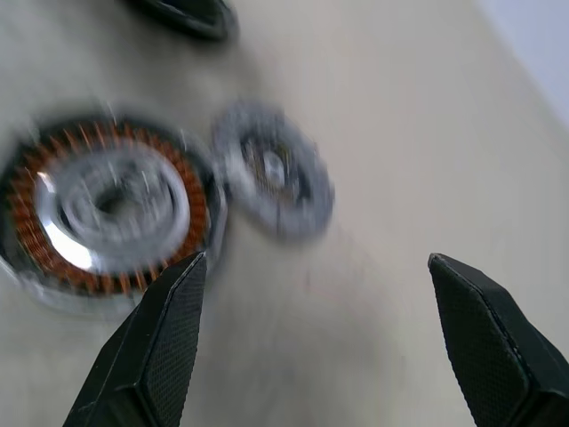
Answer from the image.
the spoked rotor seen at [115, 205] camera distance - 0.156 metres
the spot at pixel [81, 397] distance from lens - 0.059 metres
the spot at pixel [125, 173] depth from viewpoint - 0.162 metres
